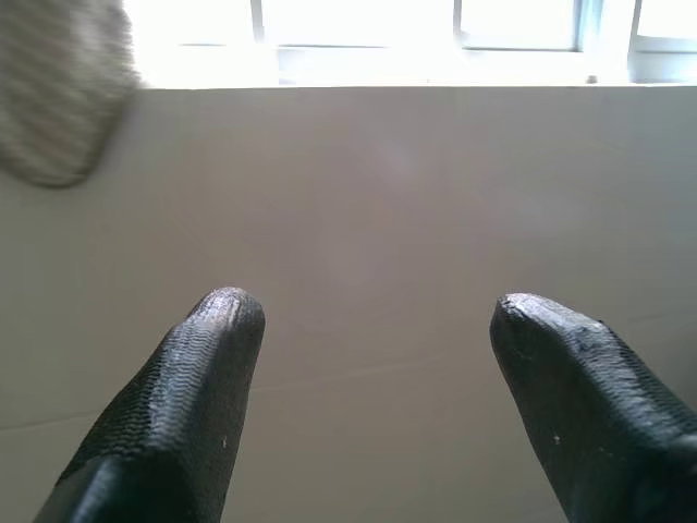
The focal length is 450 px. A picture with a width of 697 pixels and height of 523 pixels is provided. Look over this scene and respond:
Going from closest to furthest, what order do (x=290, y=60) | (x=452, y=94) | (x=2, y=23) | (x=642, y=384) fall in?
(x=642, y=384) < (x=2, y=23) < (x=452, y=94) < (x=290, y=60)

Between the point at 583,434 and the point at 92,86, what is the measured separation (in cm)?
30.1

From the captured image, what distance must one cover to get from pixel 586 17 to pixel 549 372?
47.6 centimetres

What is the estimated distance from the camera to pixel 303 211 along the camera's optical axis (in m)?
0.319

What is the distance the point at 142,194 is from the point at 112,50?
0.290 feet

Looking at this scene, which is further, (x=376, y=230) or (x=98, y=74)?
(x=376, y=230)

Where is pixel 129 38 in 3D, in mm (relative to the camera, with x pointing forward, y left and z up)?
(270, 137, 143)

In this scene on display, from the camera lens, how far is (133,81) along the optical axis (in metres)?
0.268

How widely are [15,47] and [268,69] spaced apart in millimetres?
173

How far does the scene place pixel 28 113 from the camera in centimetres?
24.7

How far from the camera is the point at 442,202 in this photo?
34.6 centimetres

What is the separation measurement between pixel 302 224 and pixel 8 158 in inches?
7.09

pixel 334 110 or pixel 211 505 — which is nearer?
pixel 211 505

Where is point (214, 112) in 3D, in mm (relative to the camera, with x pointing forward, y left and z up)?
(284, 88, 100)

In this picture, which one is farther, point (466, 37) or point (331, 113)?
point (466, 37)

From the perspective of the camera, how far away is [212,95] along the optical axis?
28.1 centimetres

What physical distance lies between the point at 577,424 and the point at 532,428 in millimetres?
18

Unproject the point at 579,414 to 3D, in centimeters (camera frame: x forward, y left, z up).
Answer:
(6.8, -3.6, -2.3)

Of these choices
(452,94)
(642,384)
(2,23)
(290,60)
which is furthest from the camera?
(290,60)

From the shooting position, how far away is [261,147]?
0.299 m

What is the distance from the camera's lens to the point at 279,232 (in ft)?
1.047

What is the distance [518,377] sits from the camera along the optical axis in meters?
0.090

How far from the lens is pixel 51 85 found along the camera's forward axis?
9.78 inches
